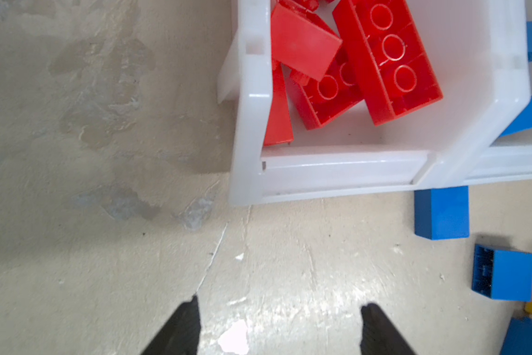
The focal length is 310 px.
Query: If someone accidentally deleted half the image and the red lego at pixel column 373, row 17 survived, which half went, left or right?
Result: left
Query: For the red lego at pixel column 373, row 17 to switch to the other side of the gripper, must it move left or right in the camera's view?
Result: left
